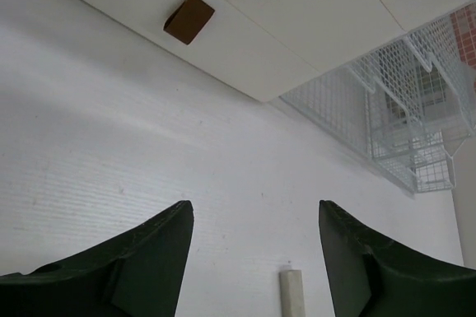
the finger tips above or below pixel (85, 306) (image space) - Above.
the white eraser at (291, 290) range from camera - 310 millimetres.
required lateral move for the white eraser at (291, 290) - Right.
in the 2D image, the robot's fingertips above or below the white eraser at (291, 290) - Above.
